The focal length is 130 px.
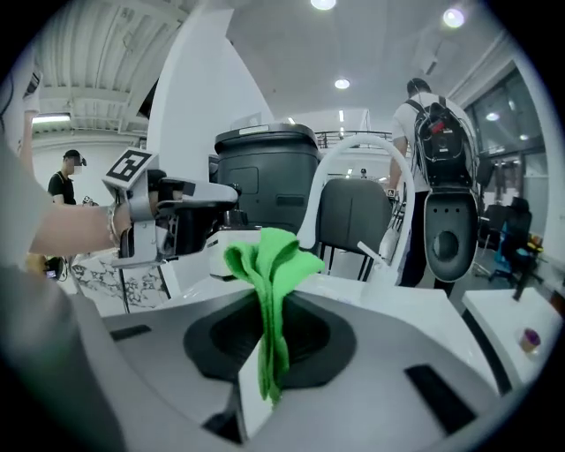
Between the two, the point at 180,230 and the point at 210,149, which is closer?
the point at 180,230

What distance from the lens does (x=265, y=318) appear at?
90 millimetres

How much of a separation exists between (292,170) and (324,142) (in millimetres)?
5116

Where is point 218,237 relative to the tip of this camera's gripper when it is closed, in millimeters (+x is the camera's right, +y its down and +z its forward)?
(-61, -39, 42)

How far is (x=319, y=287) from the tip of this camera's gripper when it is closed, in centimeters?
28.5

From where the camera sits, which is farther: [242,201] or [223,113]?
[223,113]

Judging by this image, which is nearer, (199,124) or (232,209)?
(232,209)

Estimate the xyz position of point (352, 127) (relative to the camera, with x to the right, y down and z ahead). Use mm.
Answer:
(2836, -3639, 3924)

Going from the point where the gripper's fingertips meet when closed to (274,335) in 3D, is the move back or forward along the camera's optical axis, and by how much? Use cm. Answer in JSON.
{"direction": "back", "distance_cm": 1.9}

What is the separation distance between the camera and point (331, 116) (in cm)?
396.1

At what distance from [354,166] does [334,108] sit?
7.549 ft

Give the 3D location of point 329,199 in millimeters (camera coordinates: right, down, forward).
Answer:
(288, -141, 689)

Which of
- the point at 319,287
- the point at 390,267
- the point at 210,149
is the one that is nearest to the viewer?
the point at 390,267

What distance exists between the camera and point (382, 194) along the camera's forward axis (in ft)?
1.777

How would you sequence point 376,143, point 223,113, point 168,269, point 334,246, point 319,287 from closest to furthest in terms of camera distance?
1. point 376,143
2. point 319,287
3. point 168,269
4. point 334,246
5. point 223,113

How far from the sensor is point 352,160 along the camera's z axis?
4.032 metres

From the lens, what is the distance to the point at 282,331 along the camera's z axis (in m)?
0.090

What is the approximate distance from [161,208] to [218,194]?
7.5cm

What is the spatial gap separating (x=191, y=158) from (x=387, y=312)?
817mm

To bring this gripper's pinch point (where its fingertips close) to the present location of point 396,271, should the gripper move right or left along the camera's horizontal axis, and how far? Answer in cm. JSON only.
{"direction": "right", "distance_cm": 25.5}

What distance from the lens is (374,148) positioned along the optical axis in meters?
3.669

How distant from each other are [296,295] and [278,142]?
0.591 metres

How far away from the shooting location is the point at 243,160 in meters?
0.564

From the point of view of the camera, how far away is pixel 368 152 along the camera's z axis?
3.777 metres

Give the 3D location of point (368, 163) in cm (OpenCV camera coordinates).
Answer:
(321.6, -214.6, 388.7)

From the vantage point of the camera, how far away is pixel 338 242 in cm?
76.0

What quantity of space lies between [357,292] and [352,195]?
0.492 m
